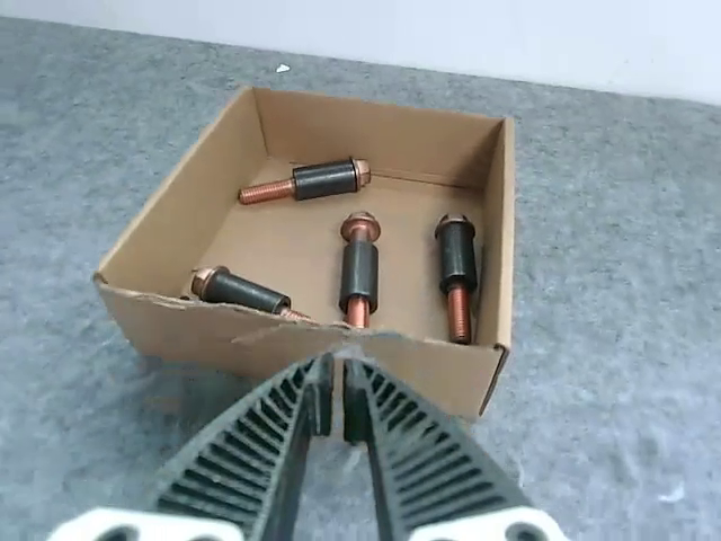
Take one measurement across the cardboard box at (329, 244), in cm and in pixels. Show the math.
Actual span ≈ 15.1 cm
Opposite edges: (138, 216), (512, 271)
Span in pixels = √((512 − 138)² + (271 − 216)²) = 378 px
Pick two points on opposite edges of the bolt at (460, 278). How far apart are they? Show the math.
Actual span ≈ 1.7 cm
Opposite edges: (440, 279), (476, 278)
Span in pixels = √((476 − 440)² + (279 − 278)²) = 36 px
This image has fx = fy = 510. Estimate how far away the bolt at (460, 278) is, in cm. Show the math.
Depth = focal length × actual span / span in pixels = 510 × 1.7 / 36 = 24.1 cm
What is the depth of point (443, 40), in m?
0.399
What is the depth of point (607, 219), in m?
0.293
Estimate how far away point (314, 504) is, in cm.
18.2
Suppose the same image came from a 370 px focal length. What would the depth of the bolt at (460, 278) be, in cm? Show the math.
Depth = focal length × actual span / span in pixels = 370 × 1.7 / 36 = 17.5 cm
